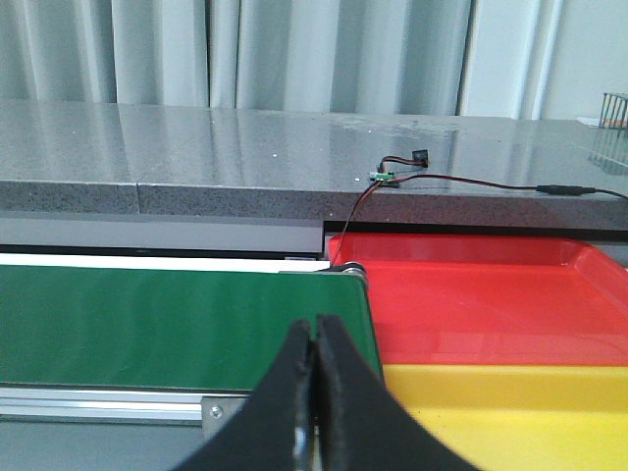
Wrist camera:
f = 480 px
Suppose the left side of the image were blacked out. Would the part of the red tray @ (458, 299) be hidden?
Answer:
no
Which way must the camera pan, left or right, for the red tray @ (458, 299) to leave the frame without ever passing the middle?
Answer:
left
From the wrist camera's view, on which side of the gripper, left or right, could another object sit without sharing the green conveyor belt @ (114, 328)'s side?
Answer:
right
